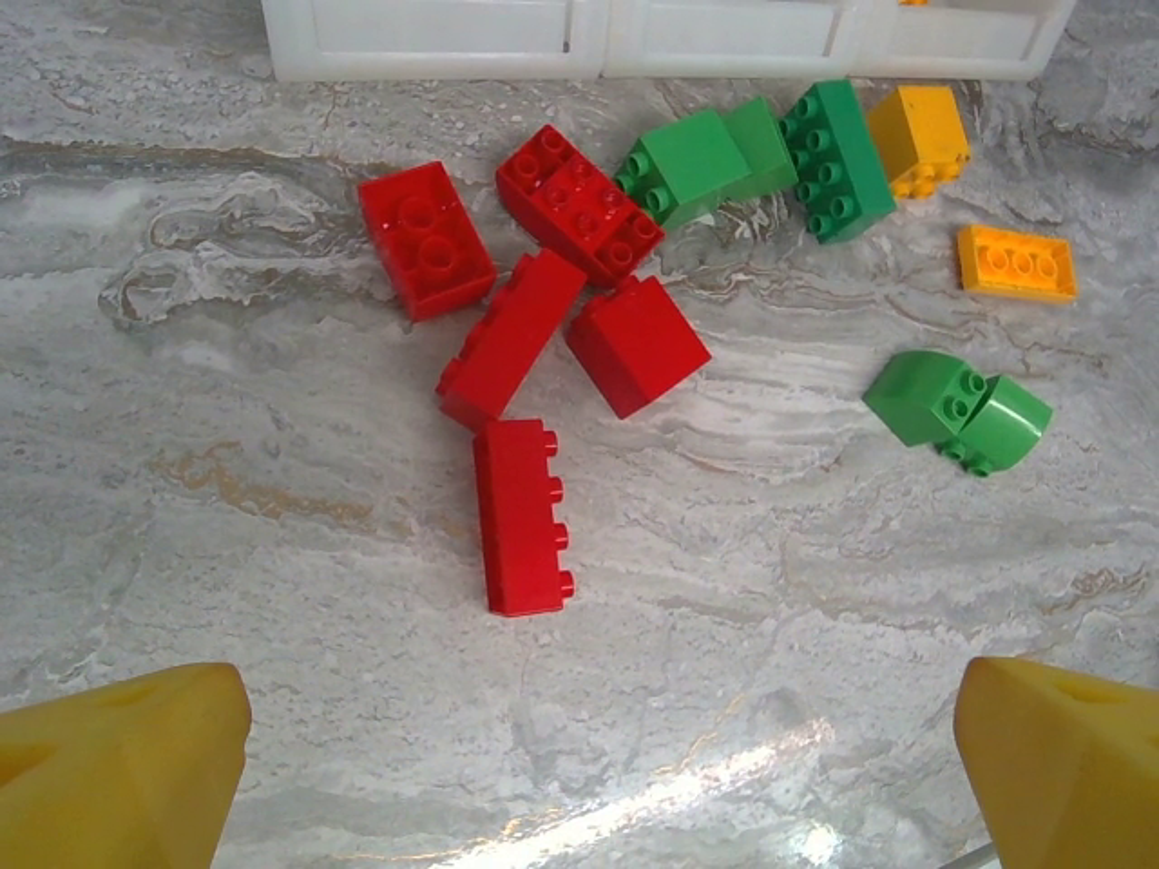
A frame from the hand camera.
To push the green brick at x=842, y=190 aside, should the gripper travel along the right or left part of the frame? Right.
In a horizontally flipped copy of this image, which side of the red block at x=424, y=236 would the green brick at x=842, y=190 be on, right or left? Left.
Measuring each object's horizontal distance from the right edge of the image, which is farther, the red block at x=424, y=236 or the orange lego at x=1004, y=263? The red block.
